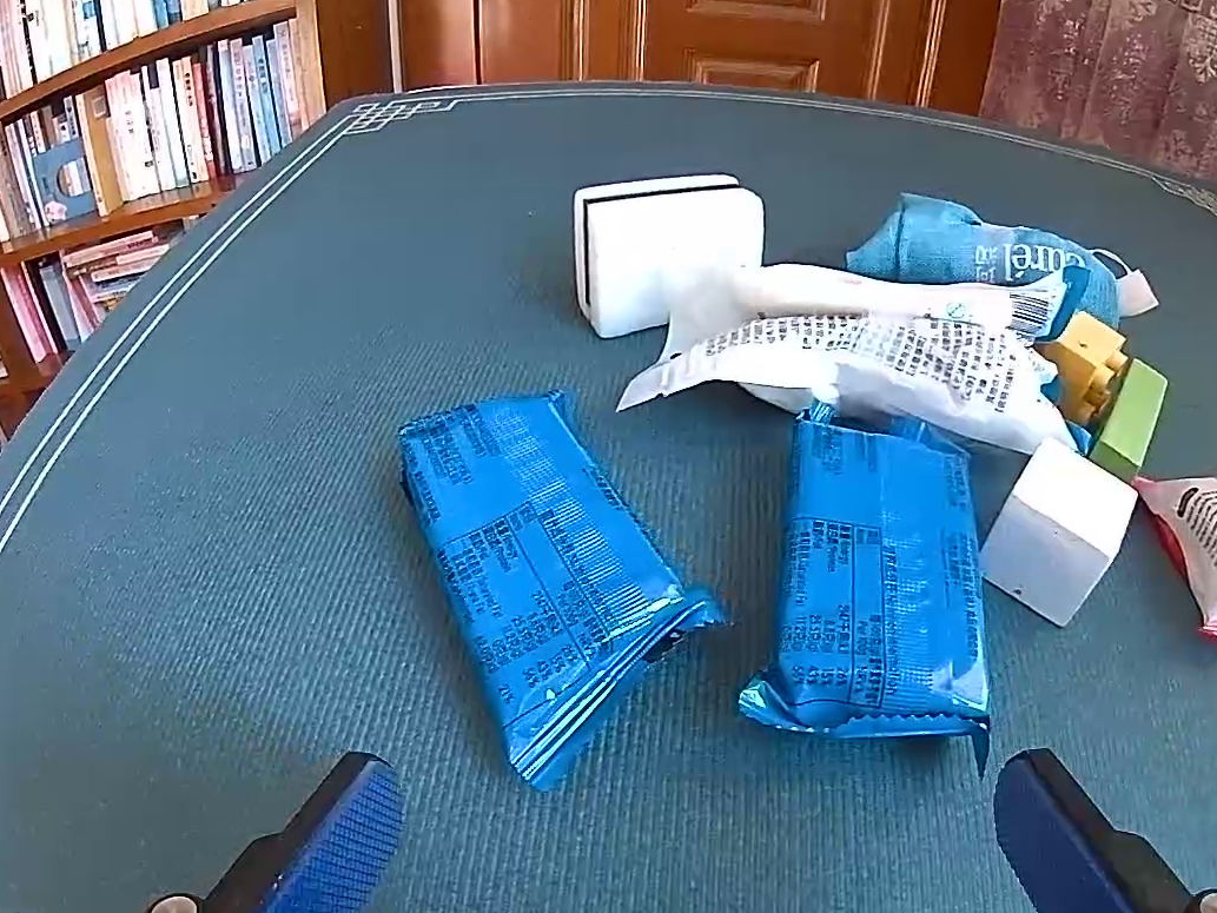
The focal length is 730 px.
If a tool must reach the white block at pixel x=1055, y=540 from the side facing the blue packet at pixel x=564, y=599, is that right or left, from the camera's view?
left
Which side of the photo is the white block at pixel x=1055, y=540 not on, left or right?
left
